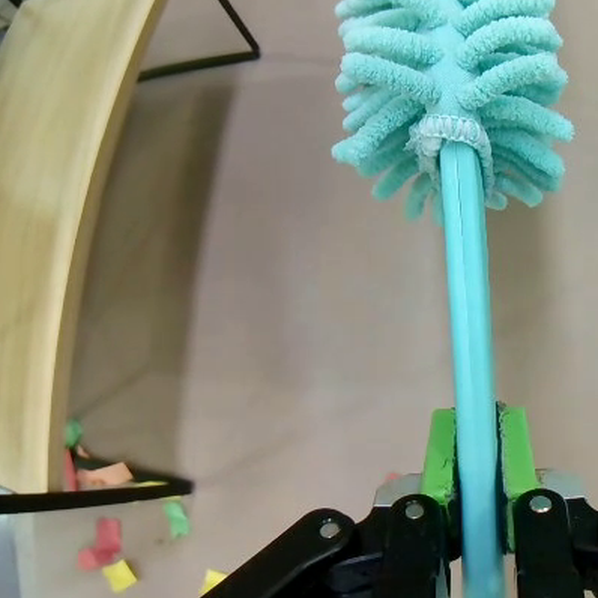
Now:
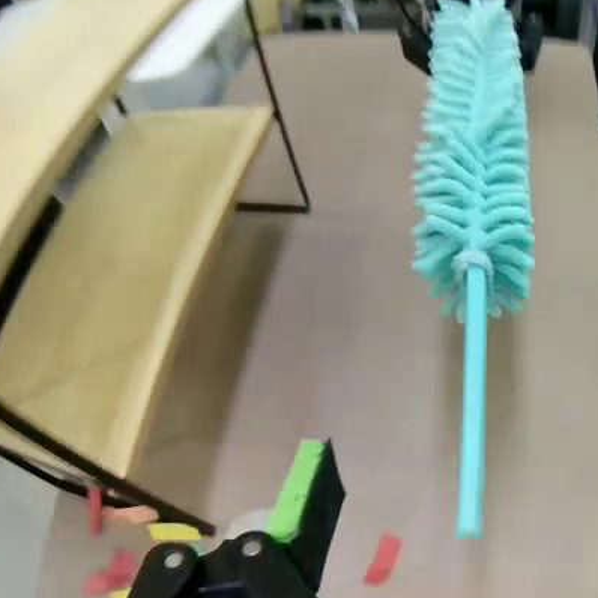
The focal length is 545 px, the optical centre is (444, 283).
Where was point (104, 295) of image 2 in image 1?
out of view
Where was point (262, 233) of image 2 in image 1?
[203, 97]
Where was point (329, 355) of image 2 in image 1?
[298, 243]
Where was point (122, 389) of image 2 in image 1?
[26, 371]
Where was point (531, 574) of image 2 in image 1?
hidden
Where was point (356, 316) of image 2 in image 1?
[327, 185]
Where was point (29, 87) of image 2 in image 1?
out of view
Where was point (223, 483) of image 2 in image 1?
[194, 425]
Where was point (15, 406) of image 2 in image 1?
out of view
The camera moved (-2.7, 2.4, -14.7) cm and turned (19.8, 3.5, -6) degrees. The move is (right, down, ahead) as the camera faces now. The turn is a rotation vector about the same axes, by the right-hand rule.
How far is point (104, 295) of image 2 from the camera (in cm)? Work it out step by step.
Same point in image 1: out of view, so can't triangulate
Depth by eye ≈ 40.4 cm
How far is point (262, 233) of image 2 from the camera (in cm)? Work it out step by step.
Same point in image 1: (203, 97)
Lens distortion: too large to triangulate
Depth by eye ≈ 64.8 cm
